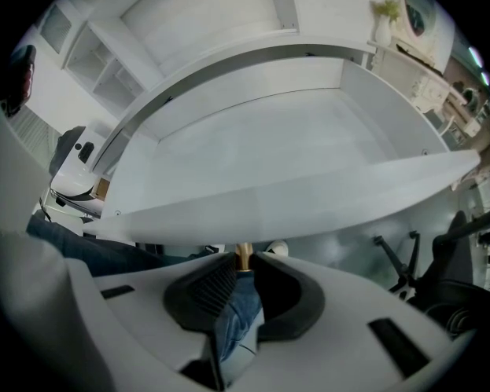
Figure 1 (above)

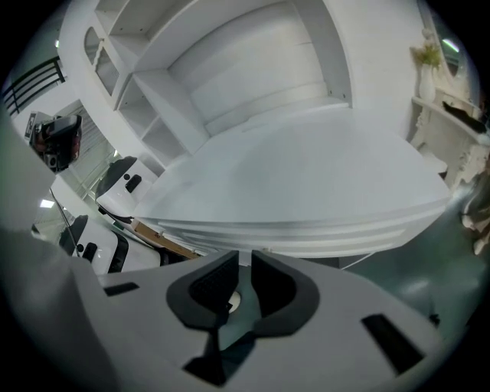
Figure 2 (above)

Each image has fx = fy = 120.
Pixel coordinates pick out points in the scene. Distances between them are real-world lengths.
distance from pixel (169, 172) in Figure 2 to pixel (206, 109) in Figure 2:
41.2 centimeters.
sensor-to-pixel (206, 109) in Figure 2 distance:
55.4 centimeters.
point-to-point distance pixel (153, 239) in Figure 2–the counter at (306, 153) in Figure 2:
92.5 centimeters.
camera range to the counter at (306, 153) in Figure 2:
18.7 centimeters.
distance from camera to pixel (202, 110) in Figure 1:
24.3 centimeters.
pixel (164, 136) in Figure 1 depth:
29.5 centimeters.
